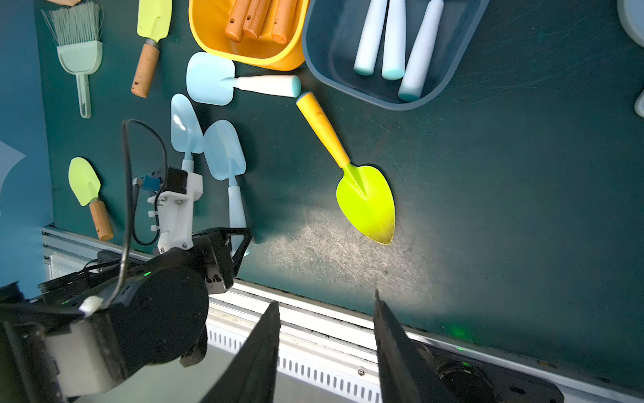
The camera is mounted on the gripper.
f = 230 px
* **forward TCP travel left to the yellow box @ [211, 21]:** 30 centimetres
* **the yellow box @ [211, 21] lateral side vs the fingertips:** left
